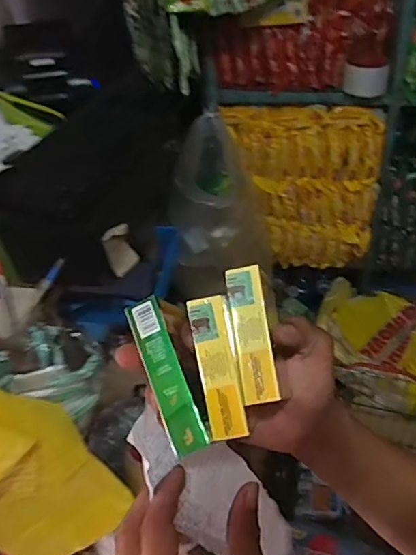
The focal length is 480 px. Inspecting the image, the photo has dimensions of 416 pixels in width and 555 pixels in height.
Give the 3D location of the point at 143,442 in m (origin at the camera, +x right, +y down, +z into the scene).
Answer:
(-0.042, 0.112, 0.335)

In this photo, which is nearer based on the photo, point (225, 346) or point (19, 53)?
point (225, 346)

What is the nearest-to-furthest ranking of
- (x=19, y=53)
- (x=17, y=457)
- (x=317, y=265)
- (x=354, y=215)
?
(x=17, y=457), (x=19, y=53), (x=354, y=215), (x=317, y=265)

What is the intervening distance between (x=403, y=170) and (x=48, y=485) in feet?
2.69

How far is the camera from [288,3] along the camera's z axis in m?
0.75

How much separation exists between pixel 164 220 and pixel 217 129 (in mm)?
205

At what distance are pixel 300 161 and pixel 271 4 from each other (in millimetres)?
276

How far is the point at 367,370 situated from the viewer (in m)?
0.86

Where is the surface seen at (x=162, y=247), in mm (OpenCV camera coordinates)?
(-76, -53, 852)

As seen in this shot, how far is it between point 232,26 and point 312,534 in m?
0.81

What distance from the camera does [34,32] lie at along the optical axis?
2.630ft

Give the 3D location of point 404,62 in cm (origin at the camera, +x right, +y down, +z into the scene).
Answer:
(32.9, -36.0, 77.1)

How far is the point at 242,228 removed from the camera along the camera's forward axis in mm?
832

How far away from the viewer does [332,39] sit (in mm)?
775

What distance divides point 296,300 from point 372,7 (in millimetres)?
663

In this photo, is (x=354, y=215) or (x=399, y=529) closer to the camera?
(x=399, y=529)

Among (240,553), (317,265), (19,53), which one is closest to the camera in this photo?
(240,553)

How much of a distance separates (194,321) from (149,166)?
54.9 centimetres

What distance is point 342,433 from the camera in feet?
1.23

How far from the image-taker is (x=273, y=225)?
1.04 m

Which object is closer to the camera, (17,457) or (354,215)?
(17,457)

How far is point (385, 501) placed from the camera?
0.38m

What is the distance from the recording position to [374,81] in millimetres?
800
